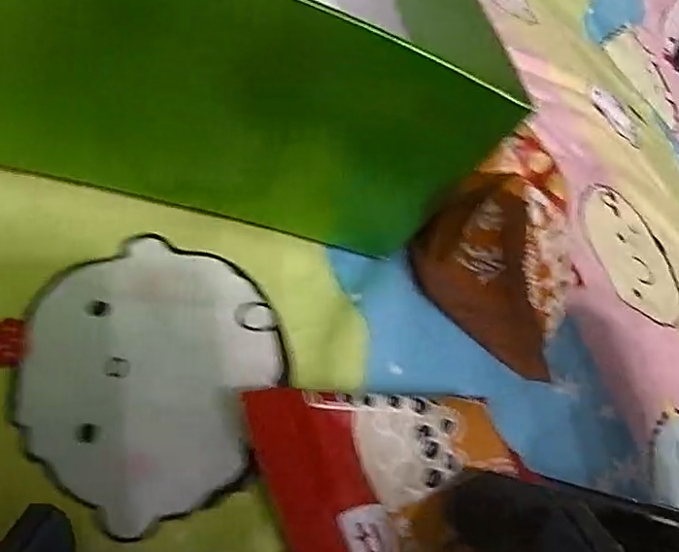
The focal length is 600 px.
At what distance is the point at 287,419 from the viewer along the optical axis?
128 mm

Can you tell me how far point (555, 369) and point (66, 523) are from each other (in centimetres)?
17.6

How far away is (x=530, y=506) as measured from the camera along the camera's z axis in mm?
120

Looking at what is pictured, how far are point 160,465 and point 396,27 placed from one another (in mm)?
178

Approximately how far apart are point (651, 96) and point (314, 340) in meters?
0.69

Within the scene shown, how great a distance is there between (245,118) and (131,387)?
0.07 meters

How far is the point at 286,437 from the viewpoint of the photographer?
126 millimetres

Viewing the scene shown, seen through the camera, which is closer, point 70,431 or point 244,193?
point 70,431

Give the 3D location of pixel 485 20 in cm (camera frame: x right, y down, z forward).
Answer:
(4.4, -7.8, 16.7)

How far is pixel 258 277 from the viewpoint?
0.541 feet

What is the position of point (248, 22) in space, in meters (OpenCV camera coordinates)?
(-0.018, -0.053, 0.114)

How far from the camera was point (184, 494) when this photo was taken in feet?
0.39

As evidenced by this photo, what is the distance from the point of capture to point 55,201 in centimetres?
14.4

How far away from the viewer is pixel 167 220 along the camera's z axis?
0.524ft

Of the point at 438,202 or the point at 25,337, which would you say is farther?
the point at 438,202

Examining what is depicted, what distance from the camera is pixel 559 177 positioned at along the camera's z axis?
0.19 meters

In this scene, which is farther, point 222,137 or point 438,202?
point 438,202
